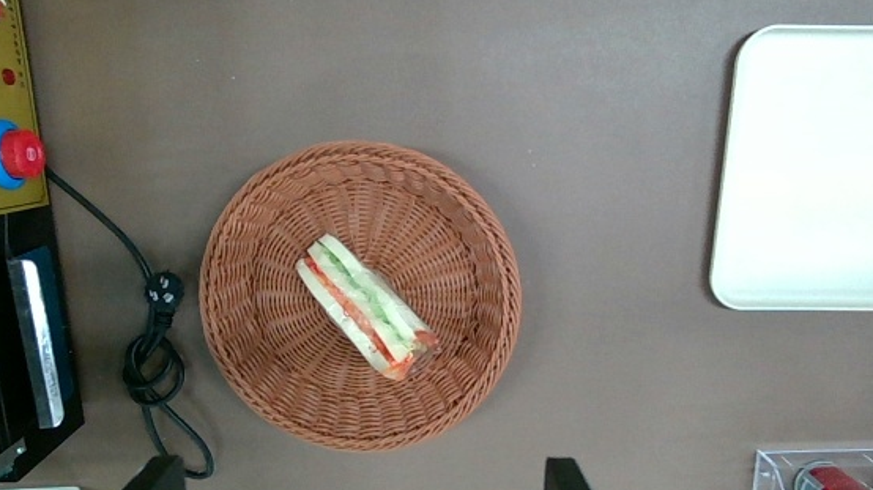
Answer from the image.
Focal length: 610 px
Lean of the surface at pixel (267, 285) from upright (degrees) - 88 deg
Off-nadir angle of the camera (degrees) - 11 deg
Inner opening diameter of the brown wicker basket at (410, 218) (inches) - 10.8 inches
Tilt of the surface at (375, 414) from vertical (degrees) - 41 deg
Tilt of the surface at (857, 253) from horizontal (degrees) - 1 deg
